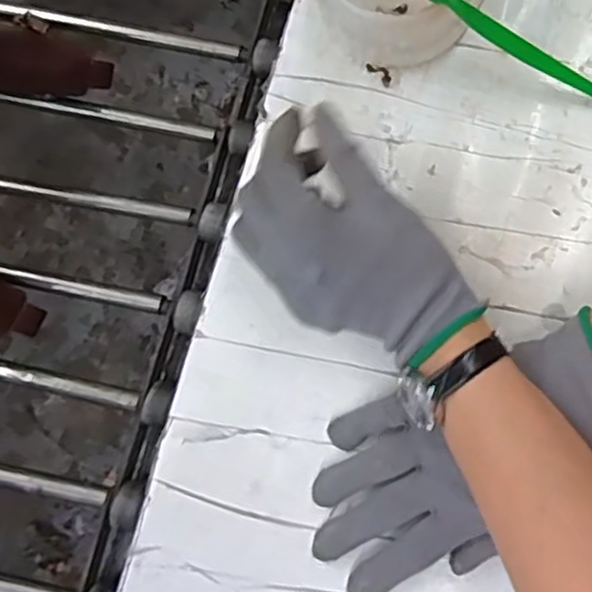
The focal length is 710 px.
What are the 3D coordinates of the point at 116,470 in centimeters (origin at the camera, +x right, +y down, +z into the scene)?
(-13.6, 13.3, 63.4)

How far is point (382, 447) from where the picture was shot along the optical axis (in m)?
0.395

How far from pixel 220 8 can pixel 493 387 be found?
1.550 ft

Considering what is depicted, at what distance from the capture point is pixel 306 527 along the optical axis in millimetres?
413

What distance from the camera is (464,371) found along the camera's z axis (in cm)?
33.7

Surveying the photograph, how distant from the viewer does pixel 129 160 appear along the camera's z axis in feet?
2.170

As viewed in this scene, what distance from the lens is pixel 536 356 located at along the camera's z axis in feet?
1.206

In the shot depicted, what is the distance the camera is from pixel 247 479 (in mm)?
422

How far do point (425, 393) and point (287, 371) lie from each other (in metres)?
0.105

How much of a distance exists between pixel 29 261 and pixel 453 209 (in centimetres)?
41.8

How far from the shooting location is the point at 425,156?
41.4 centimetres

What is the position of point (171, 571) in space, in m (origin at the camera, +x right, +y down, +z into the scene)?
(-0.061, 0.142, 0.428)

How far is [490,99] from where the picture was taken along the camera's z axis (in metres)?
0.411

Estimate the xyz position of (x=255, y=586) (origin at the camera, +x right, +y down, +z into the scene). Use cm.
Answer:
(-1.6, 14.9, 41.8)

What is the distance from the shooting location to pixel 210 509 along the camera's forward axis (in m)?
0.425

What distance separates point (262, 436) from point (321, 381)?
4.4cm

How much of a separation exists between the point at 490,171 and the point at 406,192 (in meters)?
0.052
